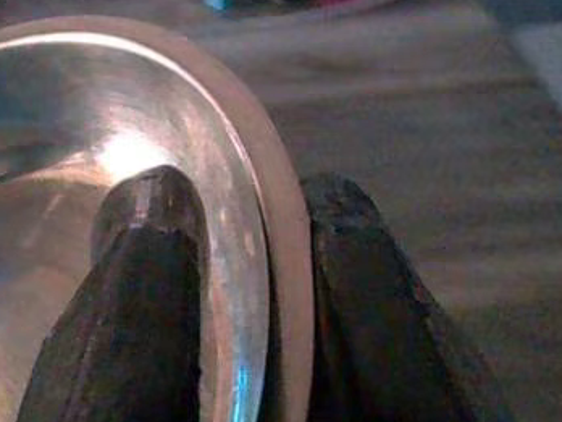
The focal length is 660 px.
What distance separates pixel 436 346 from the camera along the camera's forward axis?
0.220 ft

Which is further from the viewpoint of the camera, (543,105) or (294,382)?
(543,105)

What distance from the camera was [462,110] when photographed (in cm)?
32.1

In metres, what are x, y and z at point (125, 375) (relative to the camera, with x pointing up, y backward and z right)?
(-0.015, -0.061, -0.014)

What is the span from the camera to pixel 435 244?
0.793 ft

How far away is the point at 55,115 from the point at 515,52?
29.0cm

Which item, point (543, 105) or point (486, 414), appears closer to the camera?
point (486, 414)

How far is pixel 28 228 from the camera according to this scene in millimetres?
152

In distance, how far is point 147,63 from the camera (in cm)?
12.1

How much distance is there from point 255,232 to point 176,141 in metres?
0.047

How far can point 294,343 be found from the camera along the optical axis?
7.5cm

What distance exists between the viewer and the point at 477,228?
9.75 inches

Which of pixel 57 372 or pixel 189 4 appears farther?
pixel 189 4

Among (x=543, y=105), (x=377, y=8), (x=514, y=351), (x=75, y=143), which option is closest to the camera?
(x=75, y=143)

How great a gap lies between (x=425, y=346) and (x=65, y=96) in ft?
0.354

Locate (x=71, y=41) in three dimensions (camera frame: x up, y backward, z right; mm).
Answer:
(36, -132, -44)

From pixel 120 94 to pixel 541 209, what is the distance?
17.6 cm

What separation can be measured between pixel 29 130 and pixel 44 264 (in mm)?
34

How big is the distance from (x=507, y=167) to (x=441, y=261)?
67 mm

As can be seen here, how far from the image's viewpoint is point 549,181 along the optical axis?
0.880 feet

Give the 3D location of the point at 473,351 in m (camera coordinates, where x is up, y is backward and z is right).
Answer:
(-0.014, -0.070, 0.019)

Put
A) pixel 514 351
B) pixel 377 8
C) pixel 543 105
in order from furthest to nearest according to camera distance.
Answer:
pixel 377 8
pixel 543 105
pixel 514 351

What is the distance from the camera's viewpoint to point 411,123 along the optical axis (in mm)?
315
